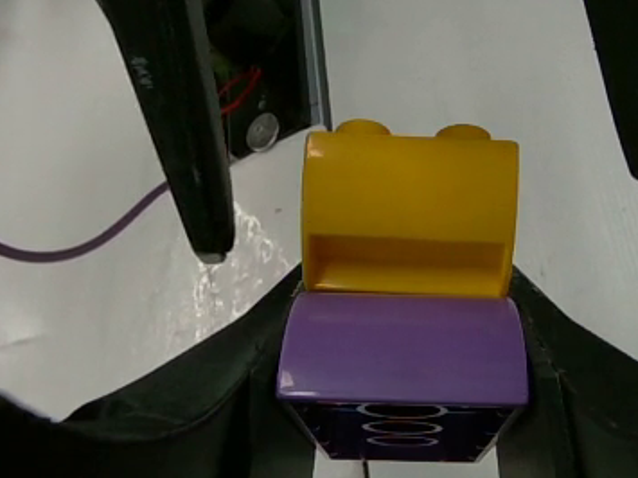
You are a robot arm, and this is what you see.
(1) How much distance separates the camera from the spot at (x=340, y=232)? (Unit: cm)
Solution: Depth: 10.5 cm.
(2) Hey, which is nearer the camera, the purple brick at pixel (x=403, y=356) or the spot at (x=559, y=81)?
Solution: It's the purple brick at pixel (x=403, y=356).
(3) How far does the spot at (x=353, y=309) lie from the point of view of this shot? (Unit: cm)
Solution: The spot at (x=353, y=309) sits about 10.1 cm away.
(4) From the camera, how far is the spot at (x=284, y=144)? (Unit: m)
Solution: 0.508 m or so.
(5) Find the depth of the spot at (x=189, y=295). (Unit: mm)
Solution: 525 mm.
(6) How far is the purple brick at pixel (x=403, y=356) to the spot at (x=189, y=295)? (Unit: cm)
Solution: Just about 44.3 cm.
